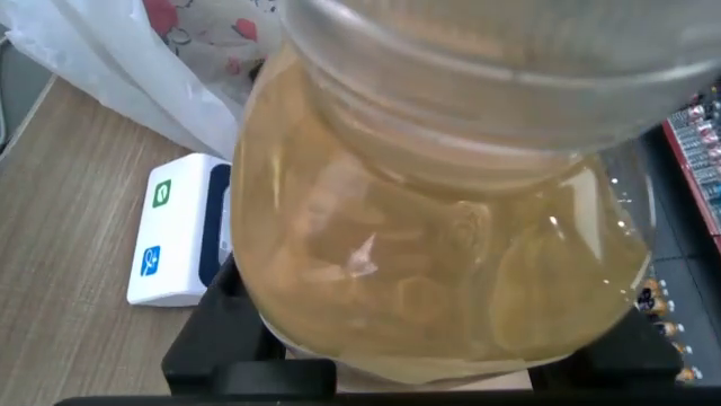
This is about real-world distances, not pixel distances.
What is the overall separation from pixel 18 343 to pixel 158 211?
94 millimetres

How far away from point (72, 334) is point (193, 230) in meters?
0.084

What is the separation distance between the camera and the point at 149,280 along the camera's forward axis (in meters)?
0.224

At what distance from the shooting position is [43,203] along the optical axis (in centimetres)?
20.6

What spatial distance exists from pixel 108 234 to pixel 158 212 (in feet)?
0.103

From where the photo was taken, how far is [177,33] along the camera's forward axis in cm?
32.5

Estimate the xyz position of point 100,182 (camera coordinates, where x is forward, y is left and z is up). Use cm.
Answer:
(23.4, 16.4, 1.1)

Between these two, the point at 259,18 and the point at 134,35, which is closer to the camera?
the point at 134,35

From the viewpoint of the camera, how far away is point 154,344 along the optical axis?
0.236 metres

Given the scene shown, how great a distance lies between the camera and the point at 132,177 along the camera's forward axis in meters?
0.250

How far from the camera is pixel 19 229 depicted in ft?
0.639

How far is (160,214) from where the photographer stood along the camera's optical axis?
0.770 feet

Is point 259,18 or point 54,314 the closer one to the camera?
point 54,314

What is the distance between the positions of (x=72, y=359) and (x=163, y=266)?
65mm

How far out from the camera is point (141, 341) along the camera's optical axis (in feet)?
0.754

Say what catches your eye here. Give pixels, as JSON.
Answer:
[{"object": "bottle", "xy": [450, 226]}, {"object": "scanner", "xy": [180, 230]}]

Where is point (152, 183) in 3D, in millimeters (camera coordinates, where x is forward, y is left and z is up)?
(249, 139, 11)
